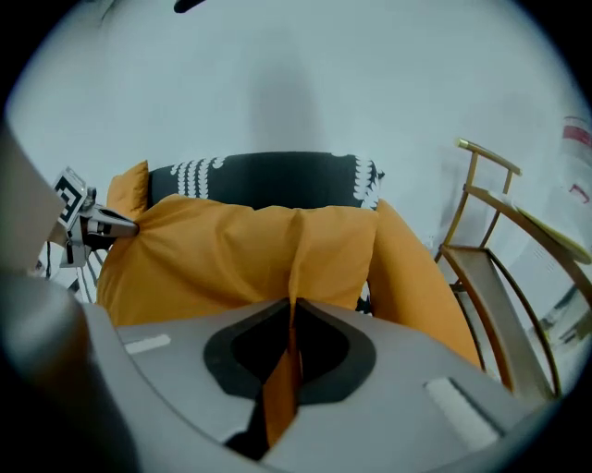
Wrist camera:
Q1. how far away is point <214, 121> from the camera in this shot
A1. 37.3 cm.

Q2. how far away is point <413, 178> from the camera in this shot
A2. 35.7 cm.

Q3. how far away is point <243, 129> from the camera in this shot
A3. 38.2 cm.

Q4. how far away is point <256, 146> from the camera in this shot
A4. 40.7 cm.

Q5. how far away is point <290, 113> from the camera in this shot
A5. 33.5 cm.

Q6. how far away is point <226, 125> from the camera in this shot
A6. 37.8 cm.

Q7. What's the range from the camera to point <252, 134>?
A7. 38.7 cm.

Q8. What is the true 3D distance from point <243, 129> to point <413, 178>?
A8. 57.6 cm.

